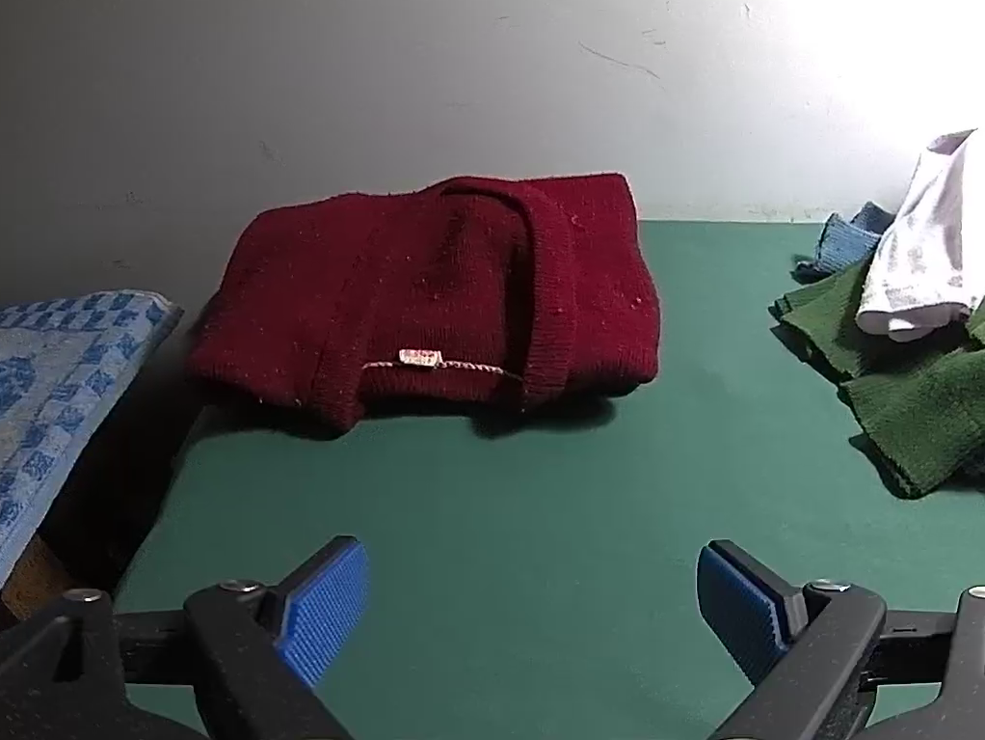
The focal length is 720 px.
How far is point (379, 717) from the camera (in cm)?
27.6
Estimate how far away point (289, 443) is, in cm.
40.0
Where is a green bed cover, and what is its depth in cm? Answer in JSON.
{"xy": [532, 562], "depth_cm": 33.5}
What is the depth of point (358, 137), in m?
0.538
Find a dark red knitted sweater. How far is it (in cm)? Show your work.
Pixel: (463, 287)
Endpoints: (203, 326), (649, 275)
Size in the image = √((649 - 203)² + (326 - 275)²) = 449 px
Actual size ≈ 26.4 cm
Distance = focal length · actual size / size in the image = 720 · 26.4 / 449 = 42.3 cm
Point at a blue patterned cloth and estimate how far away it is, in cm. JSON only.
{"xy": [18, 388], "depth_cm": 46.8}
